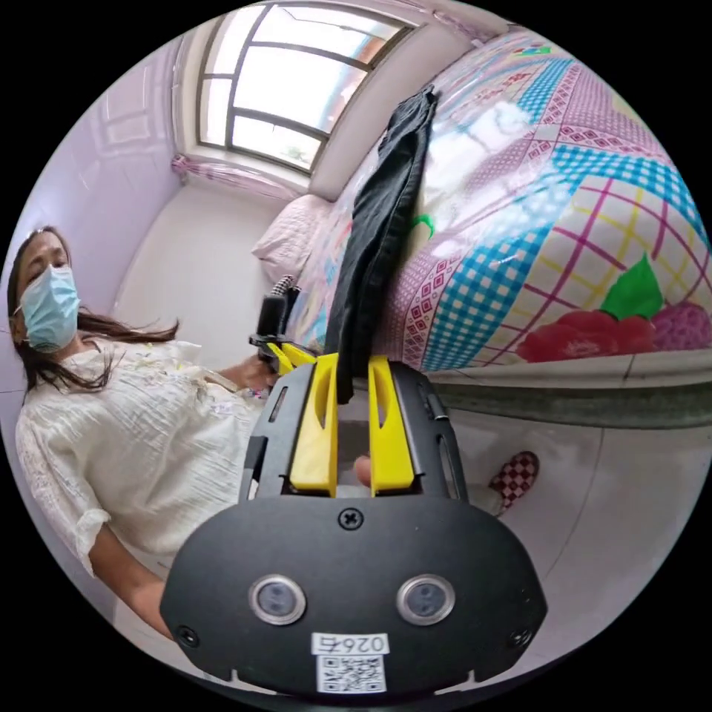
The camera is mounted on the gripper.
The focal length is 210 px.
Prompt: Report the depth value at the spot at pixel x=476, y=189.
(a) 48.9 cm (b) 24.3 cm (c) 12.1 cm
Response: c

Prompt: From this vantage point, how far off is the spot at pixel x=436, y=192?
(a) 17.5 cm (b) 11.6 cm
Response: a

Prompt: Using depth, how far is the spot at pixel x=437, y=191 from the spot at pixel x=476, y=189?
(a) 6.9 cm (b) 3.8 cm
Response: a

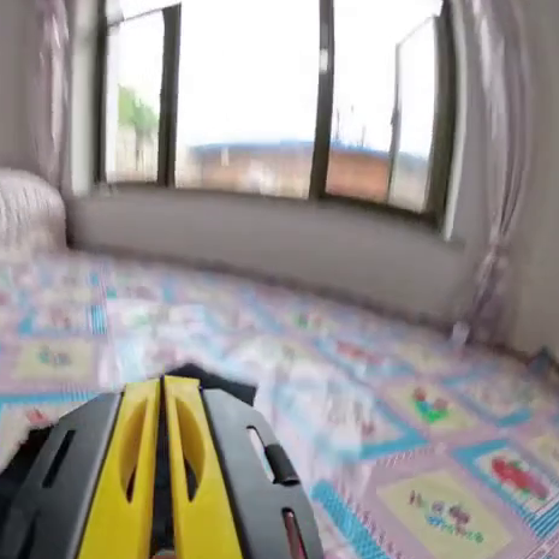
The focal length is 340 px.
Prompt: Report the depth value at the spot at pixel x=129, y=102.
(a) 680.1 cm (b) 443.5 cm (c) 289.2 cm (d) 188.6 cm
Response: d

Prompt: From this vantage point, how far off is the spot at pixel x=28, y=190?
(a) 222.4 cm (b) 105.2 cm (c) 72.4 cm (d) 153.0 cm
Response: d

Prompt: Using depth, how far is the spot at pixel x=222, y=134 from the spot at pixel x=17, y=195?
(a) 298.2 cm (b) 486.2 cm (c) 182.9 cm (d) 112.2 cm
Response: d

